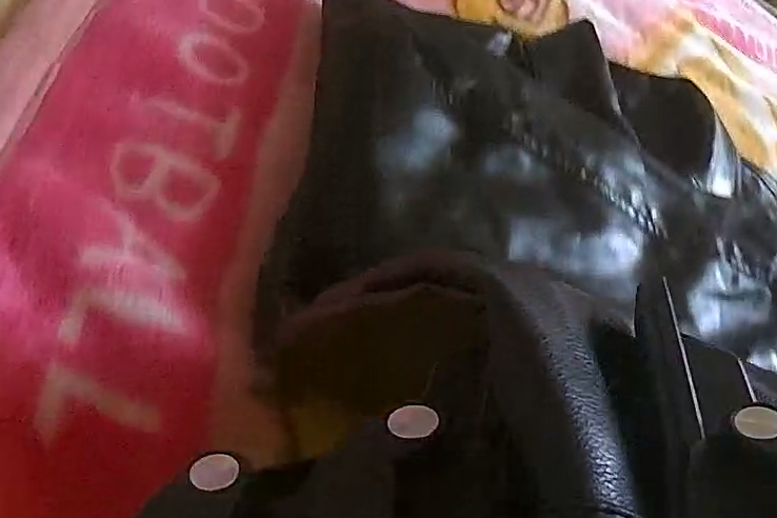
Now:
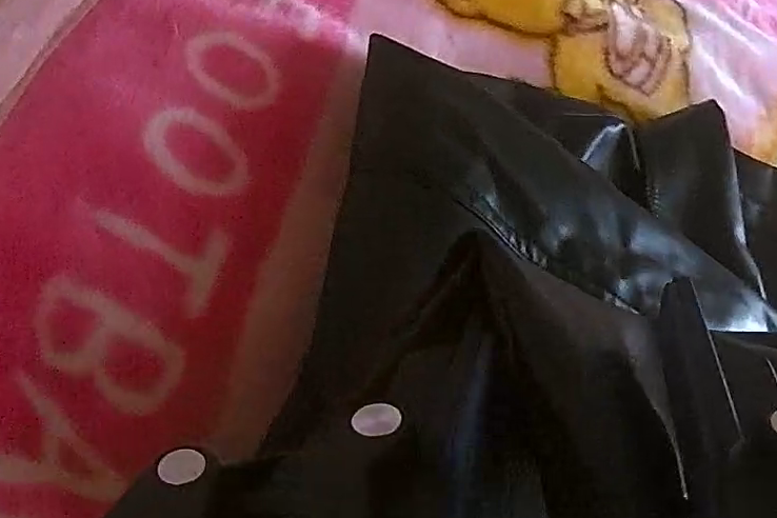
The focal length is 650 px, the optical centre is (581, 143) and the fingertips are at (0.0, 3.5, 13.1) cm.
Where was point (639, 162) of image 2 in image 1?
[527, 59]
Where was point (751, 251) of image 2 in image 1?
[626, 115]
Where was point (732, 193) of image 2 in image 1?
[605, 76]
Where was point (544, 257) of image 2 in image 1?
[457, 99]
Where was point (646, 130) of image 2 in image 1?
[533, 44]
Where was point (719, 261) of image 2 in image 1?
[595, 115]
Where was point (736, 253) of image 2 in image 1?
[611, 112]
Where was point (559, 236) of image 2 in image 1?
[467, 85]
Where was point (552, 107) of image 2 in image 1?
[455, 23]
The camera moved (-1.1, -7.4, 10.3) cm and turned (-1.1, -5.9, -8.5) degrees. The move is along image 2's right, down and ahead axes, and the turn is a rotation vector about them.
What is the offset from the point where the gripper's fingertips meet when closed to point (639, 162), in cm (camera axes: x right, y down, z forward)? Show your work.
Match in image 1: (527, 59)
Lens distortion: small
Corrected for the turn = (527, 59) rotated by (1.1, 5.9, 8.5) degrees = (608, 44)
Parallax in y = 44 − 162 = -118 px
Pixels from centre = 44 − 143 = -99 px
Depth = (focal length × move down − pixels from centre × move ahead) ÷ parallax = (650 × (-7.4) − (-99) × 10.3) ÷ (-118) = (-4810 − (-1019.7)) ÷ (-118) = -3790.3 ÷ (-118) = 32.1 cm
Right of the camera = (x − centre x) × depth ÷ focal length = (639 − 581) × 32.1 ÷ 650 = 2.9 cm
Down from the camera = (y − centre y) × depth ÷ focal length = (162 − 143) × 32.1 ÷ 650 = 0.9 cm
Offset = (right, down, depth) − fingertips = (2.9, 0.9, 32.1) − (0.0, 3.5, 13.1) = (2.9, -2.6, 19.0) cm
Between the fingers? no
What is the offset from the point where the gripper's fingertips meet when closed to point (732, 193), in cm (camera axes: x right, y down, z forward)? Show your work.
Match in image 1: (605, 76)
Lens distortion: small
Corrected for the turn = (605, 76) rotated by (1.1, 5.9, 8.5) degrees = (683, 72)
Parallax in y = 72 − 193 = -121 px
Pixels from centre = 72 − 143 = -71 px
Depth = (focal length × move down − pixels from centre × move ahead) ÷ parallax = (650 × (-7.4) − (-71) × 10.3) ÷ (-121) = (-4810 − (-731.3)) ÷ (-121) = -4078.7 ÷ (-121) = 33.7 cm
Right of the camera ≈ 8.0 cm
Down from the camera ≈ 2.7 cm
Offset = (right, down, depth) − fingertips = (8.0, 2.7, 33.7) − (0.0, 3.5, 13.1) = (8.0, -0.8, 20.6) cm
Between the fingers? no
